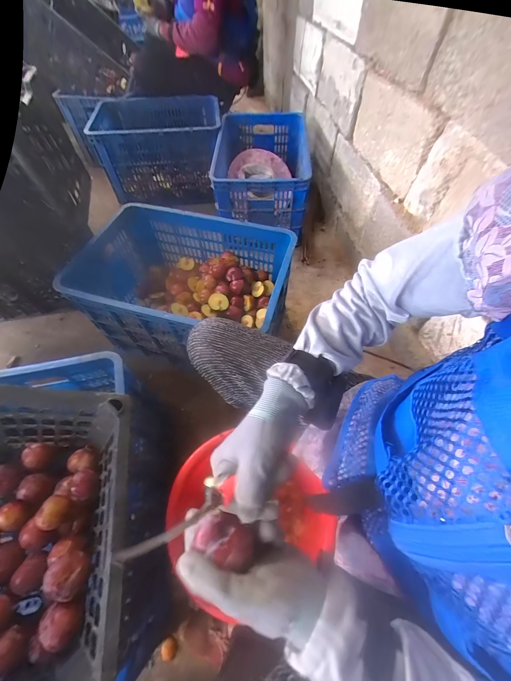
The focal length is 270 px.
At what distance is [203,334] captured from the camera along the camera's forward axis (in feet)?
1.389

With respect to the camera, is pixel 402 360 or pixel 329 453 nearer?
pixel 329 453

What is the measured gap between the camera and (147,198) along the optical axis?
1.287m

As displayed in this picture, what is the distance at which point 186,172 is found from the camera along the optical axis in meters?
1.263

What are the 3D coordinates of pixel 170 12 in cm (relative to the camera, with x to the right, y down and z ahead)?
(-41.0, -158.5, 128.9)

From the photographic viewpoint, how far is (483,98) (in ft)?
1.472

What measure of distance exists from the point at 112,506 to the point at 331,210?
4.000 feet

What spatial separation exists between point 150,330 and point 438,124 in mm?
795

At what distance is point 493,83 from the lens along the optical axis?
429 millimetres

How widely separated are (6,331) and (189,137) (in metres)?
1.027

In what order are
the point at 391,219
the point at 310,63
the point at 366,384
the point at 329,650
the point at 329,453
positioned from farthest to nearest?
the point at 310,63 → the point at 391,219 → the point at 366,384 → the point at 329,453 → the point at 329,650

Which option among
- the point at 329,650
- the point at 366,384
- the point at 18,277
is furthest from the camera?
the point at 18,277

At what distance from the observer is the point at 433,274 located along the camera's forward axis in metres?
0.231

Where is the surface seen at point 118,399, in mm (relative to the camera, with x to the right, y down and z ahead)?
(-212, 92, 415)

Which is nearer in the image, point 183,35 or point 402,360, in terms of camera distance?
point 402,360

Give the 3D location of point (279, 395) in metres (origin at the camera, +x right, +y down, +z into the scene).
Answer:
(0.025, 0.057, 0.275)

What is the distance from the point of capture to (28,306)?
37.37 inches

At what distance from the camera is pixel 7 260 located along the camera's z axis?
0.808 meters

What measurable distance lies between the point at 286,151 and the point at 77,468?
1461 millimetres

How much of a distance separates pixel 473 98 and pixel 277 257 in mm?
497

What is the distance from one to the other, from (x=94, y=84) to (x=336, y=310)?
1932mm

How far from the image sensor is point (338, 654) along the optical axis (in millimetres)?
187

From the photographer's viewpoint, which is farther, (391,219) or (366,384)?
(391,219)
